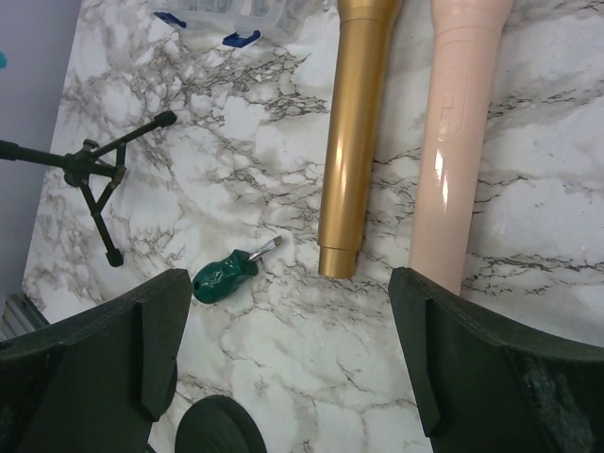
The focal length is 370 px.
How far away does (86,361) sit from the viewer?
0.079 metres

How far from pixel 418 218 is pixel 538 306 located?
80 millimetres

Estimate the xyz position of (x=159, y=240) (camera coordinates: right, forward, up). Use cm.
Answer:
(-16.2, 41.5, -1.3)

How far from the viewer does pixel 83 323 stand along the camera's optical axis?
0.090 m

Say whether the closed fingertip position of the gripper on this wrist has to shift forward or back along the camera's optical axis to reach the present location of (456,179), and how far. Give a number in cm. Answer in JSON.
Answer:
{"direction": "forward", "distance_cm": 5.7}

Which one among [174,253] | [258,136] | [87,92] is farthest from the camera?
[87,92]

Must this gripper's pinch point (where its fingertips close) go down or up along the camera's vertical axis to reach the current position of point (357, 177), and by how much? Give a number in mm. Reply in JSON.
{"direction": "up", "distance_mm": 53}

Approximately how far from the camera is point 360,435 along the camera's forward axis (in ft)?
0.842

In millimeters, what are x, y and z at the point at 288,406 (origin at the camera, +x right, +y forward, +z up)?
(-13, 294, -142)

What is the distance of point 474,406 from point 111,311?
0.090 meters

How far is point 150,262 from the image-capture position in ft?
1.385

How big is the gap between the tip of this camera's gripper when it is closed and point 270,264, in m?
0.170

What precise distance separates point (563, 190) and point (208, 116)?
317mm

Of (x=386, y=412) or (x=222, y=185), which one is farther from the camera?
(x=222, y=185)

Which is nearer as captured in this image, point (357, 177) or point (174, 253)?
point (357, 177)

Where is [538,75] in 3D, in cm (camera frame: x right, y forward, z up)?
(13.5, 21.1, 8.8)

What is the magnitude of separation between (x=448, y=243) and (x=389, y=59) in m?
0.145

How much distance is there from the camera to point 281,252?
0.311 meters

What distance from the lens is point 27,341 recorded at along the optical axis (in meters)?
0.078

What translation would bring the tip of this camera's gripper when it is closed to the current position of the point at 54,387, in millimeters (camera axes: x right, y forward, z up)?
(-41, -80, -10)

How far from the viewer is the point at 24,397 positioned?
0.203 feet

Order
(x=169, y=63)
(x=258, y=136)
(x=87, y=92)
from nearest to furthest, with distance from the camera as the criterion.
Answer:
1. (x=258, y=136)
2. (x=169, y=63)
3. (x=87, y=92)

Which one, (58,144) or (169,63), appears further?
(58,144)

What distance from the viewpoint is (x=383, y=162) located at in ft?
0.866

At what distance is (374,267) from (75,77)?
1.962 feet

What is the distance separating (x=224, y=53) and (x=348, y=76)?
0.188 metres

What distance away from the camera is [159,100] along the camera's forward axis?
441mm
